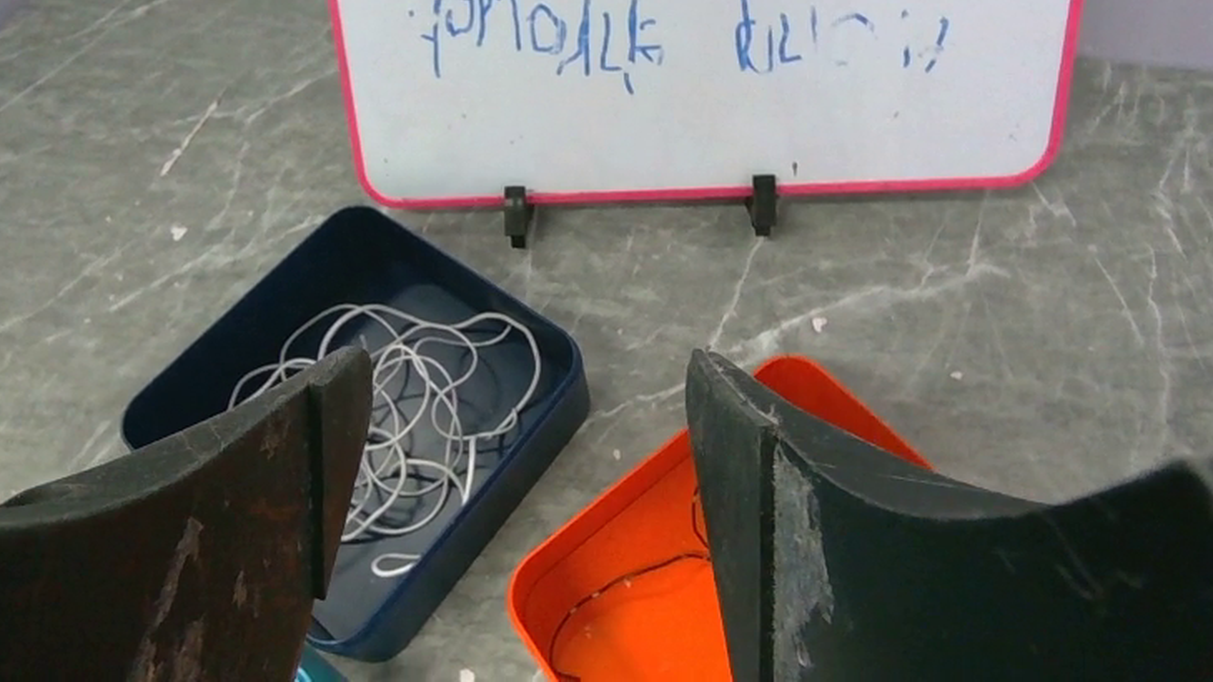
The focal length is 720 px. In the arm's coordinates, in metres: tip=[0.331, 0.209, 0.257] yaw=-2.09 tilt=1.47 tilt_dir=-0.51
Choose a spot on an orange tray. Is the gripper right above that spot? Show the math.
Orange tray: pixel (611, 594)
Going straight down, the gripper lands at: (600, 600)
Offset right in the picture ≈ 0.006 m
Offset up in the picture ≈ 0.002 m
Picture right, in the arm's axes = (cos(yaw), sin(yaw)) = (cos(-2.09), sin(-2.09)) = (-0.496, -0.868)
Picture up, in the arm's axes = (-sin(yaw), cos(yaw)) = (0.868, -0.496)
Move = offset right × picture right + offset up × picture up = 0.006 × (-0.496, -0.868) + 0.002 × (0.868, -0.496) = (-0.001, -0.006) m
Goal = tip + move = (0.331, 0.209) + (-0.001, -0.006) = (0.330, 0.203) m
Length of the move = √((-0.001)² + (-0.006)²) = 0.006 m
Lined up (within 0.02 m)? 0.006 < 0.02, so yes
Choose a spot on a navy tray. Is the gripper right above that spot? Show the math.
Navy tray: pixel (361, 261)
Going straight down, the gripper lands at: (600, 600)
Offset right in the picture ≈ -0.147 m
Offset up in the picture ≈ 0.204 m
Picture right, in the arm's axes = (cos(yaw), sin(yaw)) = (cos(-2.09), sin(-2.09)) = (-0.496, -0.868)
Picture up, in the arm's axes = (-sin(yaw), cos(yaw)) = (0.868, -0.496)
Move = offset right × picture right + offset up × picture up = -0.147 × (-0.496, -0.868) + 0.204 × (0.868, -0.496) = (0.250, 0.026) m
Goal = tip + move = (0.331, 0.209) + (0.250, 0.026) = (0.581, 0.235) m
Length of the move = √(0.250² + 0.026²) = 0.251 m
Lined up (within 0.02 m)? 0.251 ≥ 0.02, so no
